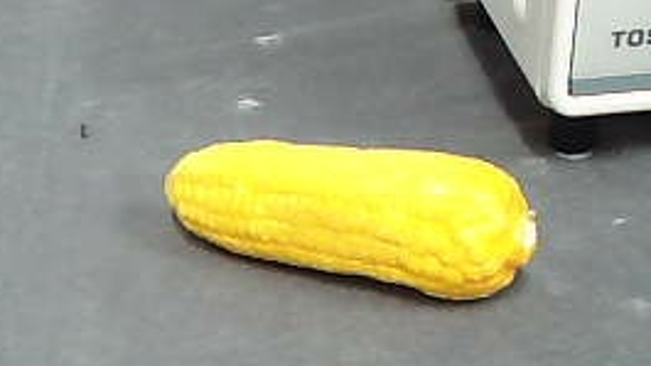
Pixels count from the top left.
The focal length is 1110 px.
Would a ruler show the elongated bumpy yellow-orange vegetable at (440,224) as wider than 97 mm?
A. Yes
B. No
B.

